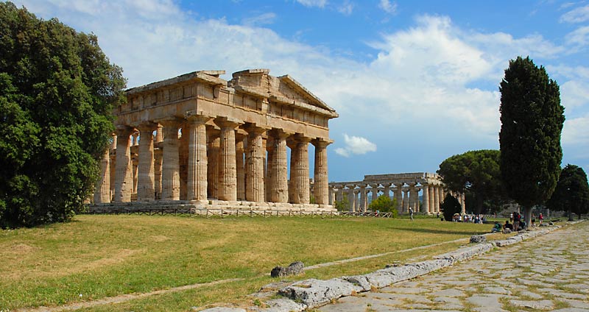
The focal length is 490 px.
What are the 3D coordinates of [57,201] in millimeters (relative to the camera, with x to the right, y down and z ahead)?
(-10713, 2049, 22344)

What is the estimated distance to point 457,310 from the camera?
282 inches

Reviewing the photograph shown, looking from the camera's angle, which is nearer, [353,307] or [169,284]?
[353,307]

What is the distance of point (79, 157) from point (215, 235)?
711 cm

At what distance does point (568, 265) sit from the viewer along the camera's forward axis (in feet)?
43.0

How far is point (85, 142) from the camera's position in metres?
23.1

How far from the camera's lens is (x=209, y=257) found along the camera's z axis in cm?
1780

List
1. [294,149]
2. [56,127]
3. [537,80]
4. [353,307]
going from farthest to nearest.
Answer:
[294,149] → [537,80] → [56,127] → [353,307]

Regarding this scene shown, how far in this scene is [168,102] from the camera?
37562 mm

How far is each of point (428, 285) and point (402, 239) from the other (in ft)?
55.2

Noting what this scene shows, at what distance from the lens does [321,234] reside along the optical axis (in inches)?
1059

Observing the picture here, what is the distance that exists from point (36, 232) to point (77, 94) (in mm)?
6117

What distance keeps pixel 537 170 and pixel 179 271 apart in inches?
1126

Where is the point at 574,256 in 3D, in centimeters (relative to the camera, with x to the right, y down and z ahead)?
(888, 318, 1564)

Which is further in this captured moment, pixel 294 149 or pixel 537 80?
pixel 294 149

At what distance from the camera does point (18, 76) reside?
2134 cm

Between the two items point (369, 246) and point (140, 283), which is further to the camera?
point (369, 246)

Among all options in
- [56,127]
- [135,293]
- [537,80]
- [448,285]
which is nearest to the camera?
[448,285]

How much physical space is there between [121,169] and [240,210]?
11.4 m

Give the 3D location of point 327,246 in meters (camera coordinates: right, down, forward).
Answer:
(1.45, 4.01, 21.78)

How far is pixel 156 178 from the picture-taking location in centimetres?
4931

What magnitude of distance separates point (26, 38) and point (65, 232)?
8.53 meters

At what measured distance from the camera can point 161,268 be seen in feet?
51.5
